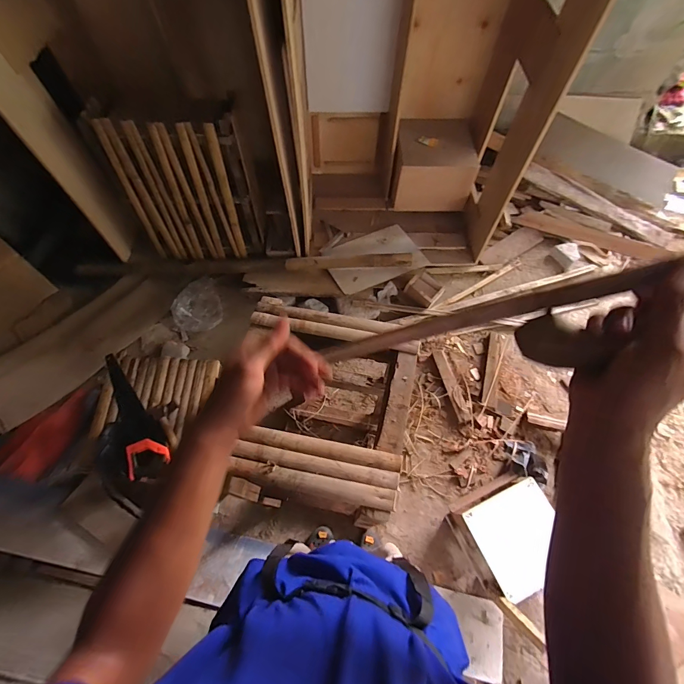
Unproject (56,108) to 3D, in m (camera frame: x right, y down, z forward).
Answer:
(-1.154, -0.947, 1.400)

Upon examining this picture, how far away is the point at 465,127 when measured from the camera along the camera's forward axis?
1.722 m

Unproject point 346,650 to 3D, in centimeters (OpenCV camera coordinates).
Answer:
(0.4, 24.6, 27.5)

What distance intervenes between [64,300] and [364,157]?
1756 millimetres

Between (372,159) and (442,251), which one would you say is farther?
(372,159)

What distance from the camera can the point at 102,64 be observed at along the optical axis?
4.509ft

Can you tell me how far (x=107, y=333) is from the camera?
1.702 m

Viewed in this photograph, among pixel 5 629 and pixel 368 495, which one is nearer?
pixel 368 495

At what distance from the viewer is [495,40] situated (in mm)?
1530

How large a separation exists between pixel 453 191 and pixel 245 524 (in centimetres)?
184.8

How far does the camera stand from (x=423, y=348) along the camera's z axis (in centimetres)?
165.6

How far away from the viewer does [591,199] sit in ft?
6.413

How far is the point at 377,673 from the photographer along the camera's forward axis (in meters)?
0.259

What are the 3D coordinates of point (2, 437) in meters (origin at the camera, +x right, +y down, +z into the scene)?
(-1.394, 0.390, 1.418)

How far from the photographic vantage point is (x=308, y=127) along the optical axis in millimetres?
1901

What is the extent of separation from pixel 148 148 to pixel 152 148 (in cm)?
2.2

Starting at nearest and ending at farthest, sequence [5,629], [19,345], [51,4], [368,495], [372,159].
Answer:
[368,495], [5,629], [51,4], [19,345], [372,159]

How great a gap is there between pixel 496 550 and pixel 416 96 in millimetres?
1877

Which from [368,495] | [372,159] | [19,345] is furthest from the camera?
[372,159]

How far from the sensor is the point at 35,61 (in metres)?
1.263

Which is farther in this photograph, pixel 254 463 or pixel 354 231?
pixel 354 231

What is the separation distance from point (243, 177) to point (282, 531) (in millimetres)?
1424

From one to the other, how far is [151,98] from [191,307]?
2.851 feet
